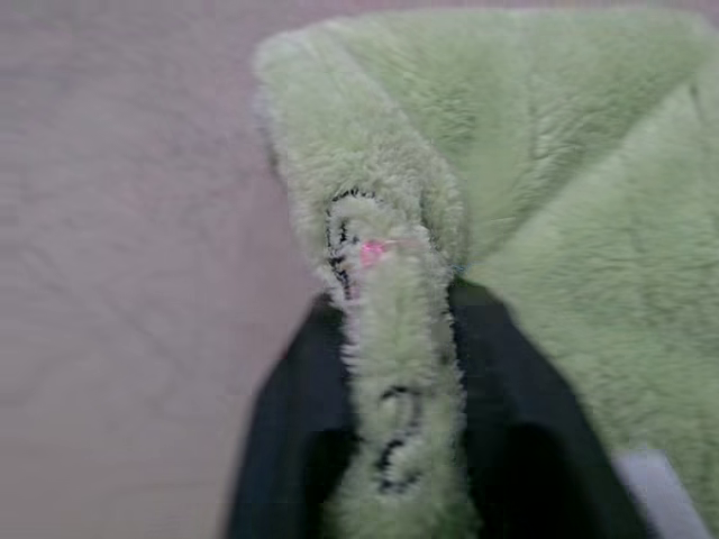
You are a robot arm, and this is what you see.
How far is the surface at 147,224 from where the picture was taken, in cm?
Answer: About 12.9 centimetres.
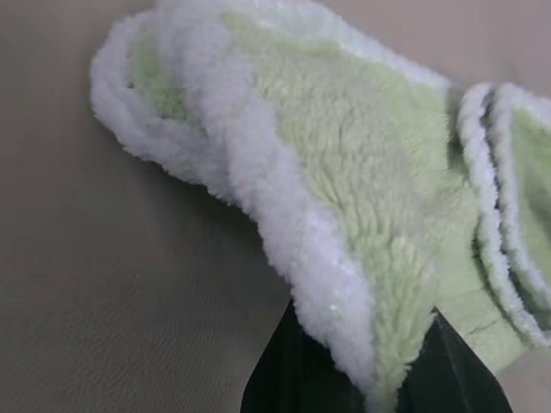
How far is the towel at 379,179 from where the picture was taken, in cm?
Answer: About 6.9 centimetres.
